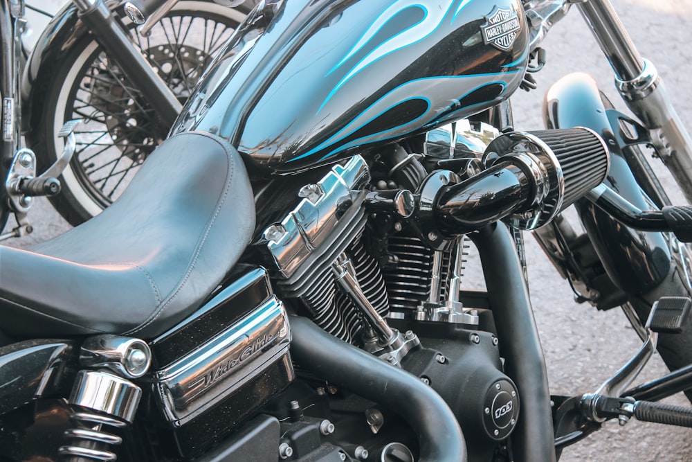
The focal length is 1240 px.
**What distance is the chrome cover plate at (x=223, y=363) from the camera at?**
172cm.

**How far is the harley-davidson badge at (x=501, y=28) to the chrome cover plate at (x=223, y=363)?**
72cm.

